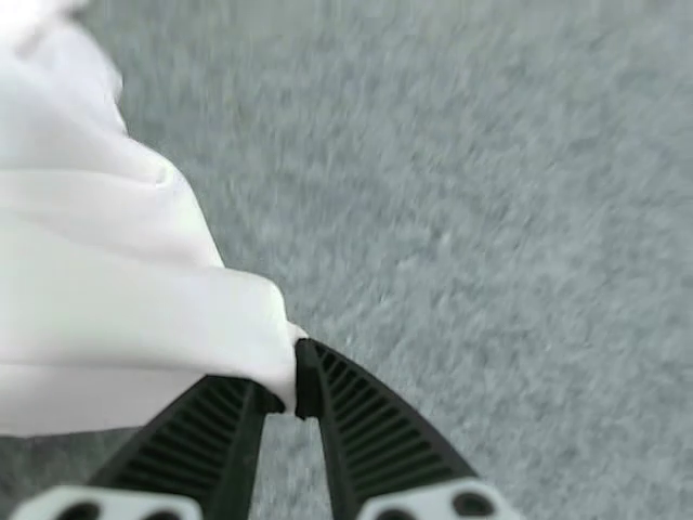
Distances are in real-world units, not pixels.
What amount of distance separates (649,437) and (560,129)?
0.141 metres

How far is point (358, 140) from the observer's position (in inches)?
9.07

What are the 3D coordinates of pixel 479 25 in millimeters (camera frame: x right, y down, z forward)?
(73, -118, 256)

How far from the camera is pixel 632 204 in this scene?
0.228 metres

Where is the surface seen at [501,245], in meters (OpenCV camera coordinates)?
(0.072, -0.004, 0.218)

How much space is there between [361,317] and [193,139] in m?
0.112

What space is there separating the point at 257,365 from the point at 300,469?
0.281 ft

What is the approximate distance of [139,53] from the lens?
24.0 centimetres

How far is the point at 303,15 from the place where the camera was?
252mm

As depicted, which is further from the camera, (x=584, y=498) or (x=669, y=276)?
(x=669, y=276)

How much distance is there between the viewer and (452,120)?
23.7cm

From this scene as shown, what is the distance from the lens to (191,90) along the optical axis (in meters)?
0.234

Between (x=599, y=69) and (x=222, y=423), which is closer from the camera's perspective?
(x=222, y=423)

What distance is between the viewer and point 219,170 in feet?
0.726

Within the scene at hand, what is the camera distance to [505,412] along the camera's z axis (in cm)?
19.5

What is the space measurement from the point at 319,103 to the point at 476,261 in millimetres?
105

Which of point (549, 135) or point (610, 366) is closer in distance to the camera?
point (610, 366)
